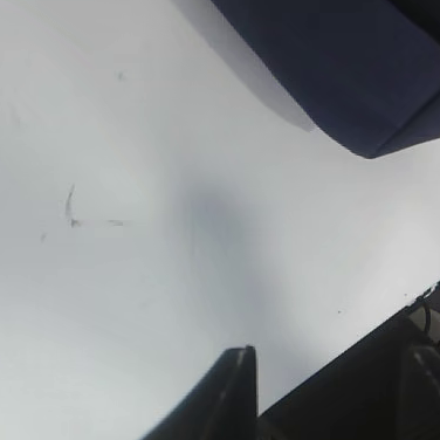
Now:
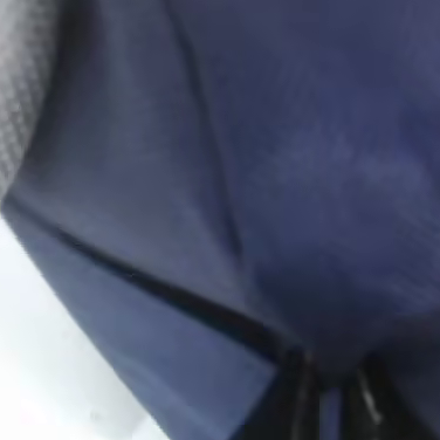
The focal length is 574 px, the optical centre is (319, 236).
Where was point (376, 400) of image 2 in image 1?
on the gripper
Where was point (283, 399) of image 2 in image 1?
on the gripper
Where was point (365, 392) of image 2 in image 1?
on the gripper
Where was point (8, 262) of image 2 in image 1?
out of view
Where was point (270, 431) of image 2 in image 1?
on the gripper
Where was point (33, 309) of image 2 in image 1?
out of view
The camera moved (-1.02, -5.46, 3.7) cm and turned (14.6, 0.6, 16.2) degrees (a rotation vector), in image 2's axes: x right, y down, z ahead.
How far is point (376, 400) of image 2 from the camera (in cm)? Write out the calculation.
In image 1: it moves with the camera, so can't triangulate
Estimated depth ≈ 9.3 cm
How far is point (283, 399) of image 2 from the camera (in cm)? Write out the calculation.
In image 1: it moves with the camera, so can't triangulate
Estimated depth ≈ 9.3 cm
